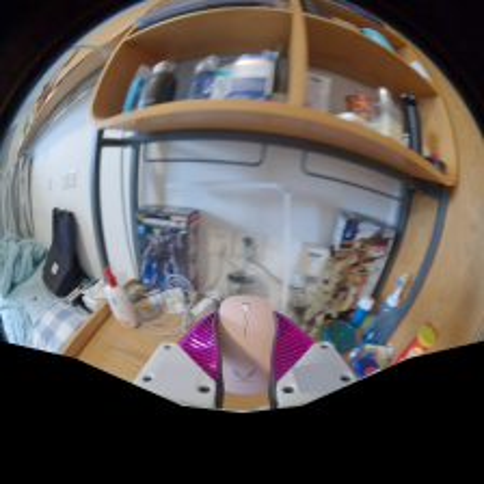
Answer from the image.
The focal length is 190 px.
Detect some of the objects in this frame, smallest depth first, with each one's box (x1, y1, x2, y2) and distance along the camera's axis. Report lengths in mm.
white bottle with red cap: [106, 266, 138, 328], 414 mm
blue bottle: [363, 274, 408, 346], 423 mm
blue bottle: [350, 296, 374, 328], 487 mm
teal round container: [322, 320, 357, 352], 492 mm
model kit box: [136, 205, 199, 290], 537 mm
white cable: [140, 274, 197, 335], 595 mm

